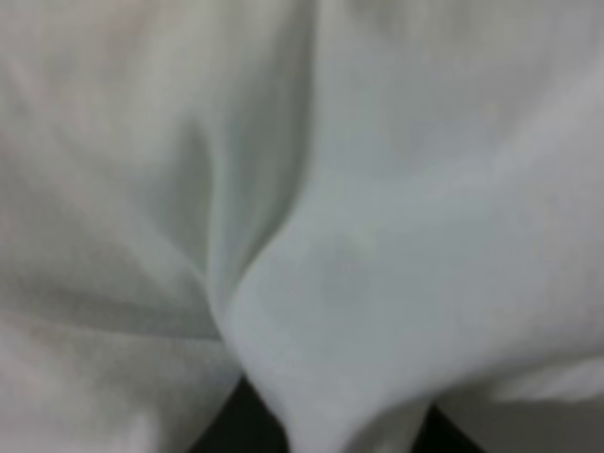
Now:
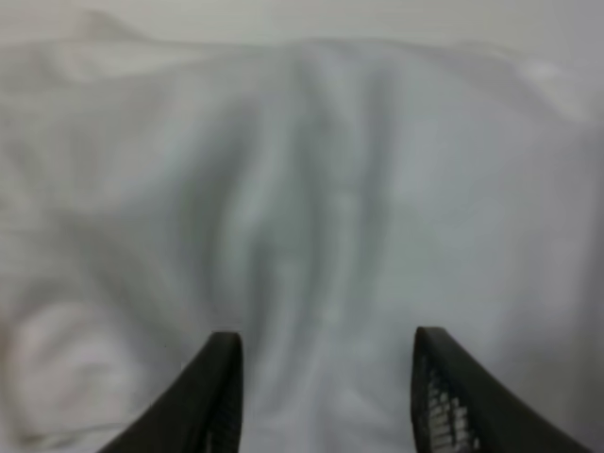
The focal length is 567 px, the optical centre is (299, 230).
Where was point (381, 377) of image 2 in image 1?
out of view
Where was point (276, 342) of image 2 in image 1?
out of view
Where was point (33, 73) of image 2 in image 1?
out of view
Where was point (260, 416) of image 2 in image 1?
out of view
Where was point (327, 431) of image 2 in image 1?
out of view
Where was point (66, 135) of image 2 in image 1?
out of view
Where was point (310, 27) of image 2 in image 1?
out of view
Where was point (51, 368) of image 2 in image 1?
out of view
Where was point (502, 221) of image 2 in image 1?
out of view
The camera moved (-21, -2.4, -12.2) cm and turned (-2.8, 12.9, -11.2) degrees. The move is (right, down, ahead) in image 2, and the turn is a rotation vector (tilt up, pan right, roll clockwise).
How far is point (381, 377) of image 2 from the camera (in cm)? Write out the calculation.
Same point in image 1: out of view, so can't triangulate
Depth by eye ≈ 26.4 cm
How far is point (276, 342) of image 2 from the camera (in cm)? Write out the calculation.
Same point in image 1: out of view, so can't triangulate
Depth by eye ≈ 26.7 cm
